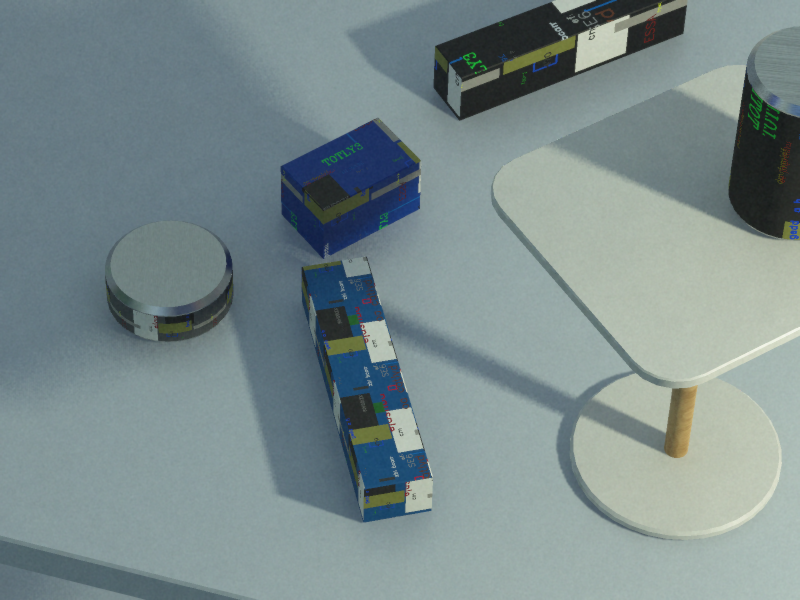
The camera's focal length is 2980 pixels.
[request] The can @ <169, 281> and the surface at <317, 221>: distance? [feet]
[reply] 0.4 feet
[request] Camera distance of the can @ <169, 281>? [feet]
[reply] 6.5 feet
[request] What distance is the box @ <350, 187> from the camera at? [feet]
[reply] 6.6 feet
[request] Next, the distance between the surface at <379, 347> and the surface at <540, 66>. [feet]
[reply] 1.0 feet
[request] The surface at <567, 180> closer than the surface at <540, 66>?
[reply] yes
